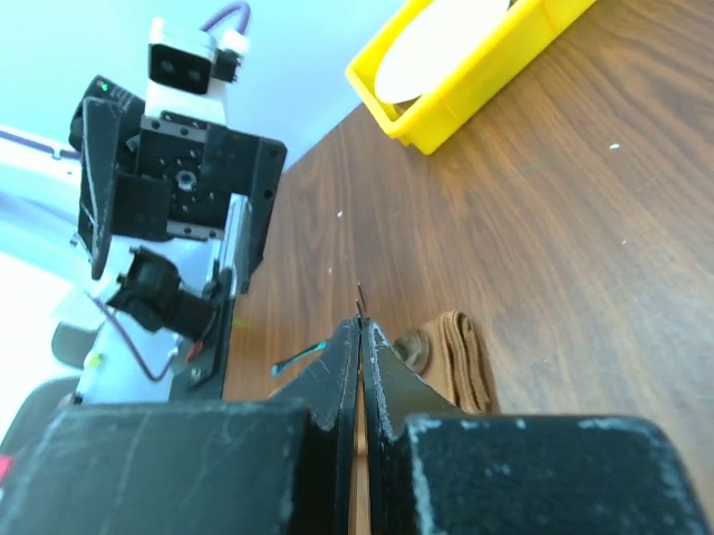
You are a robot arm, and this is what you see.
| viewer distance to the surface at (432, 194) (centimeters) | 45.3 |
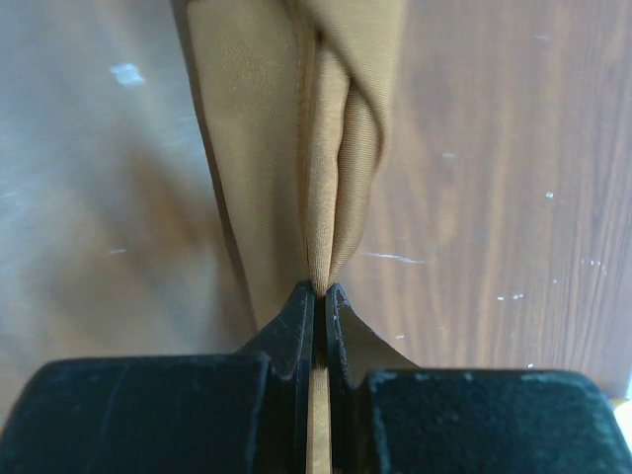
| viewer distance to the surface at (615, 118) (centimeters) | 29.9 |
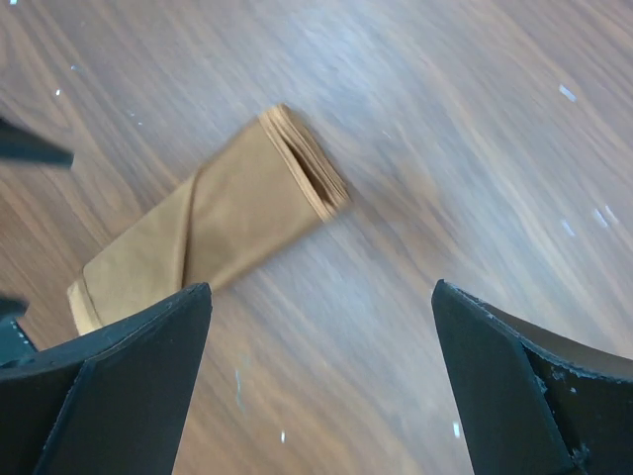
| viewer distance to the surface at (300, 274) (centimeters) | 30.2 |
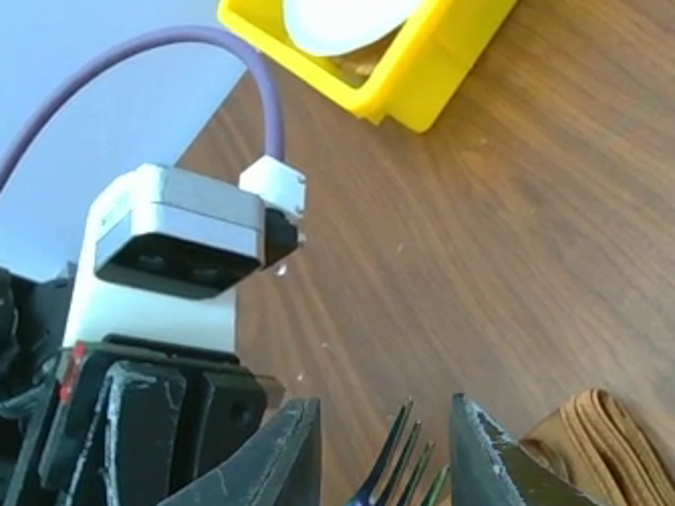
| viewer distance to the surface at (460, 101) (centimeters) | 49.2 |
